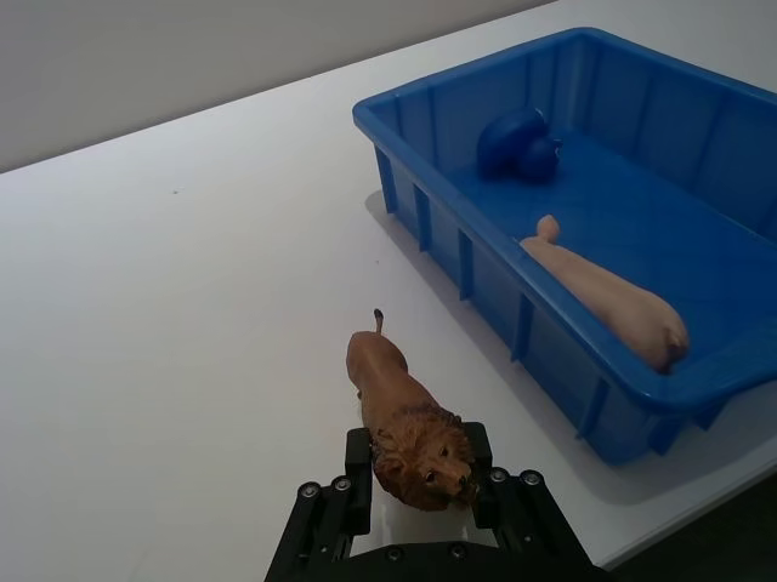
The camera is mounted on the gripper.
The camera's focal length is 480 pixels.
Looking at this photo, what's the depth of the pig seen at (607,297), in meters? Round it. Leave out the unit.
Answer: 0.18
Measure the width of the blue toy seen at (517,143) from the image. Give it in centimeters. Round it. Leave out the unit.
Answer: 5
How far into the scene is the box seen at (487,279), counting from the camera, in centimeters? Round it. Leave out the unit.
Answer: 22
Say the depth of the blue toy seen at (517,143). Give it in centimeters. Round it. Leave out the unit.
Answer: 30
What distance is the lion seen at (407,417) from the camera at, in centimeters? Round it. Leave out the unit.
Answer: 16
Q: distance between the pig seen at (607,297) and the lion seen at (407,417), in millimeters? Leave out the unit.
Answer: 87
